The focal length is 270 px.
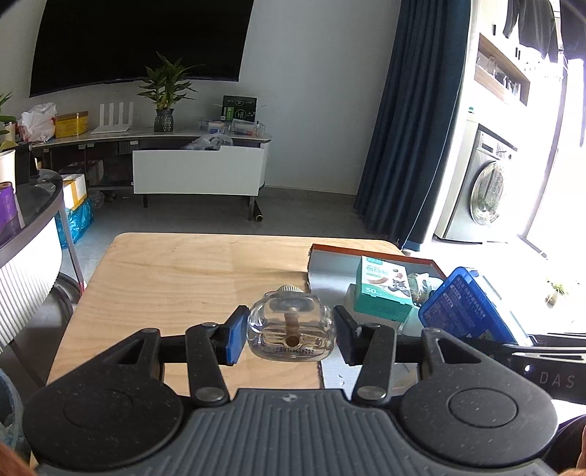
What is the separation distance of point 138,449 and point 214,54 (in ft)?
5.29

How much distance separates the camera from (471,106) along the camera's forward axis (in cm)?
180.8

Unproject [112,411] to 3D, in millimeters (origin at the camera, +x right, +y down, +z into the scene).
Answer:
(-42, 37, 45)

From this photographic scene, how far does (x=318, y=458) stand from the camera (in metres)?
0.04

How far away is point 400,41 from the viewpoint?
119.7 centimetres

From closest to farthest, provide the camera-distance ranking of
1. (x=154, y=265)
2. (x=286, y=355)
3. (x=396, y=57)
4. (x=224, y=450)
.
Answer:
(x=224, y=450) → (x=286, y=355) → (x=154, y=265) → (x=396, y=57)

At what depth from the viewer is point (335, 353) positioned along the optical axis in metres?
0.30

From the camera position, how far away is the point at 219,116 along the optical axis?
1.40 metres

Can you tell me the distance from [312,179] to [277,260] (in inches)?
55.29

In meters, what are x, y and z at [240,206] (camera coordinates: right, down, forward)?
(-0.303, -0.258, 1.573)

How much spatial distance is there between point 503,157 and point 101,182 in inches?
102.67

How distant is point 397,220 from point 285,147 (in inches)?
31.51

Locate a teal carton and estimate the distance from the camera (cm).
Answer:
[385, 289], 32.8 cm

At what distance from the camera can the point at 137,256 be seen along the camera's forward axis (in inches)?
15.80

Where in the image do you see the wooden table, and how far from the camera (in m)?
[183,271], 0.393 m

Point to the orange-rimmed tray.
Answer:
(370, 253)

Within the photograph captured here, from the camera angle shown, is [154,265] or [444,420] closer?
[444,420]

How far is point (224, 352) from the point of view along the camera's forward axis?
0.315 ft

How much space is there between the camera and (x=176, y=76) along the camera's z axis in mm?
1058

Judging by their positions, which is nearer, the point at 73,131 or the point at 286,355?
the point at 286,355
